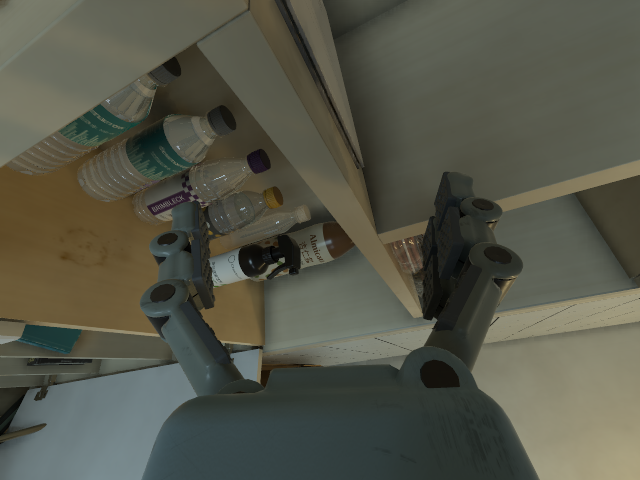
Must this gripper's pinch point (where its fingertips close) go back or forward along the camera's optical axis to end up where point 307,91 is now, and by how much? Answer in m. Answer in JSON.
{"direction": "back", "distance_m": 0.029}

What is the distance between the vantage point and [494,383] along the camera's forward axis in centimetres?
164.0

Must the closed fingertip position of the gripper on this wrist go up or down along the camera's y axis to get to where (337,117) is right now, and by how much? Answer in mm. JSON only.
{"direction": "up", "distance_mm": 58}

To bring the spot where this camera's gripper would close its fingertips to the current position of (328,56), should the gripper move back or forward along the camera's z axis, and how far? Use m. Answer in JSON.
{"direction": "forward", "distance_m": 0.038}

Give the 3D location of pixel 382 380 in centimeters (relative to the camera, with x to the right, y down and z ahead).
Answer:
(1.3, 3.0, 5.9)

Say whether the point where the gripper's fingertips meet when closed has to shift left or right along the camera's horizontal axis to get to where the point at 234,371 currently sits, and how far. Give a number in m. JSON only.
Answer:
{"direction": "left", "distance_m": 0.024}

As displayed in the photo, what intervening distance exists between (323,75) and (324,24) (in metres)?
0.129

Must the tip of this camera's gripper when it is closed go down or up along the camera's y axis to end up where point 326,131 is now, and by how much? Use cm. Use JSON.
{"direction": "up", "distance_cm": 3.7}

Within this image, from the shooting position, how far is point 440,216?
0.400 feet

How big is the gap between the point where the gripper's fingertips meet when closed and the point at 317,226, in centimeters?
48.9

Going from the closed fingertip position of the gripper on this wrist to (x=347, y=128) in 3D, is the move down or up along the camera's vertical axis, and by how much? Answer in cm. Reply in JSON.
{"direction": "up", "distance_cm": 5.4}

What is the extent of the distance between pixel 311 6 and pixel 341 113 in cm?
7.4

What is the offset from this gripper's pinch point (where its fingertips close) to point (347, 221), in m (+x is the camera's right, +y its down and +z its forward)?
(0.019, 0.002, 0.039)

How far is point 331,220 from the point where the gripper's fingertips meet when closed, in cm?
55.1

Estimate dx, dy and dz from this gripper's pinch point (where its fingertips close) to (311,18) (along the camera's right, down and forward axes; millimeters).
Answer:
(-4, -109, 9)

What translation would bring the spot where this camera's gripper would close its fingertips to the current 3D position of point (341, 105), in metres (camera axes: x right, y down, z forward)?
(0.014, -0.070, 0.028)

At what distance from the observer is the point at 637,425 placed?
4.463ft

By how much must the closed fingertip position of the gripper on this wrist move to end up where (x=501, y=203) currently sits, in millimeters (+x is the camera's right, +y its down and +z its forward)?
(123, -10, 40)

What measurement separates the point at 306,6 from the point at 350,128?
0.225 feet

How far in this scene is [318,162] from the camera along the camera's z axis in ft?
0.431
